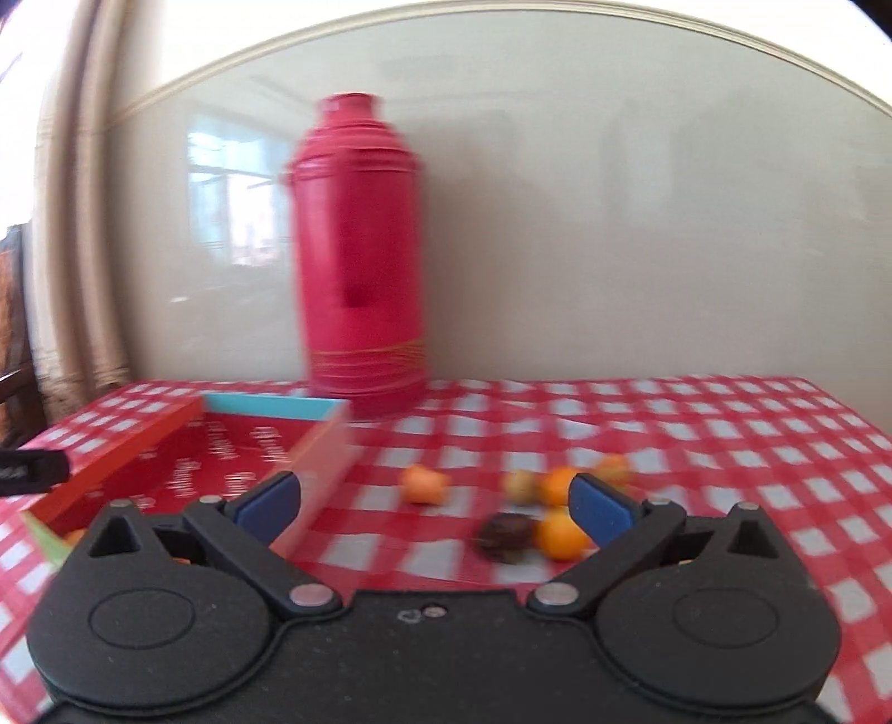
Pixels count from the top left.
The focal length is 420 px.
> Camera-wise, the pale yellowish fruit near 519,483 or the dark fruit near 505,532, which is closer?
dark fruit
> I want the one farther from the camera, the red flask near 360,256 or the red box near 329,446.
red flask
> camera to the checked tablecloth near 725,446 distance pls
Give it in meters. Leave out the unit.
0.319
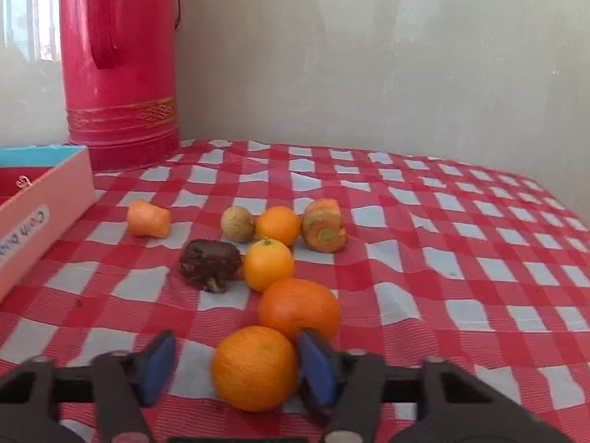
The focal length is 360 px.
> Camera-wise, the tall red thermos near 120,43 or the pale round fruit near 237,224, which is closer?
pale round fruit
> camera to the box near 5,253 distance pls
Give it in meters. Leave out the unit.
0.203
